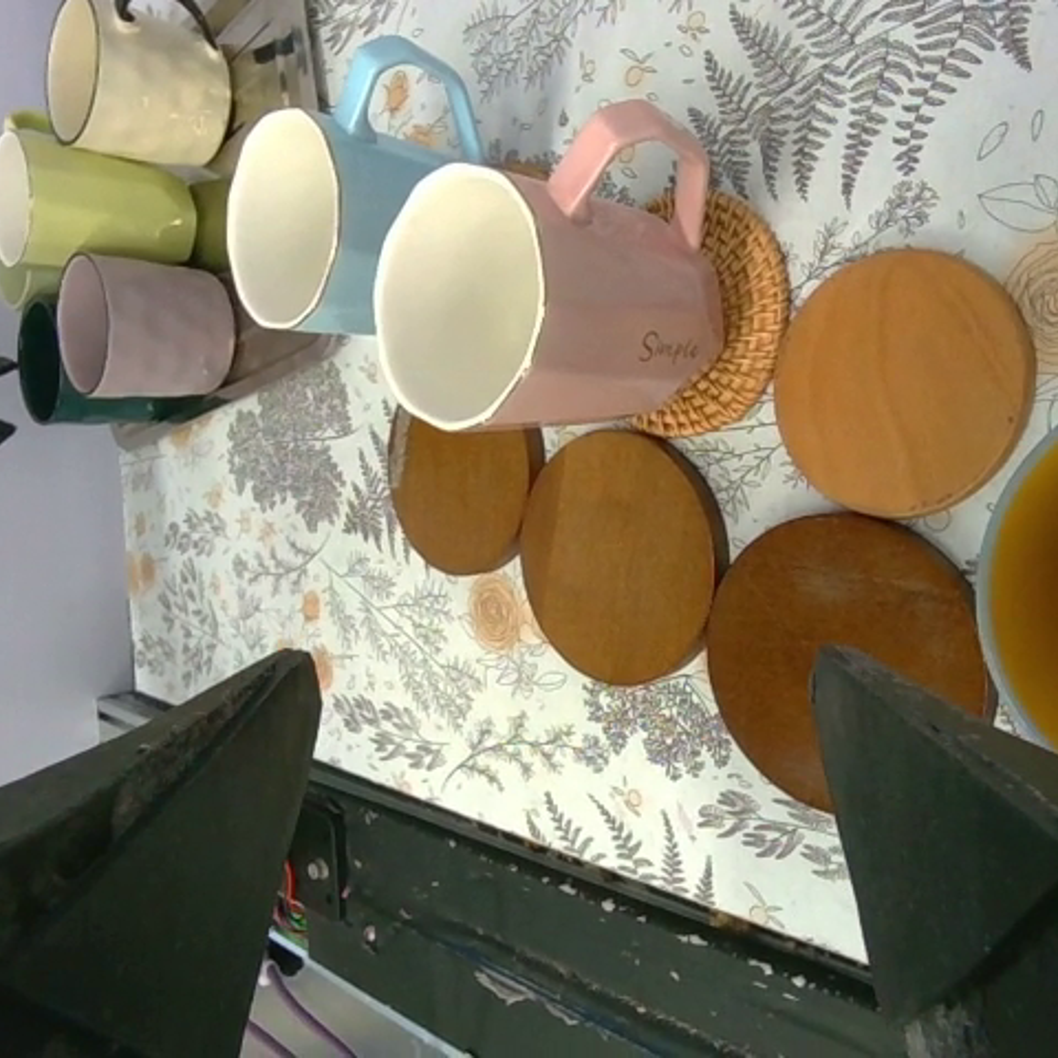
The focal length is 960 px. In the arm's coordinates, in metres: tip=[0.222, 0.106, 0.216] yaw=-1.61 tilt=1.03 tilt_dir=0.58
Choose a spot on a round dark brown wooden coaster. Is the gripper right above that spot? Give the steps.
Round dark brown wooden coaster: at (843, 583)
Where the gripper would land: (1037, 545)
Error right in the image ≈ -0.061 m
Error up in the image ≈ -0.017 m
Image right, in the arm's axes = (cos(yaw), sin(yaw)) = (cos(-1.61), sin(-1.61)) = (-0.039, -0.999)
Image up, in the arm's axes = (-sin(yaw), cos(yaw)) = (0.999, -0.039)
Move = error right × image right + error up × image up = -0.061 × (-0.039, -0.999) + (-0.017) × (0.999, -0.039) = (-0.015, 0.062) m
Goal = tip + move = (0.222, 0.106) + (-0.015, 0.062) = (0.207, 0.168) m
Length of the move = √((-0.015)² + 0.062²) = 0.064 m
Lined up (within 0.02 m)? 0.064 ≥ 0.02, so no
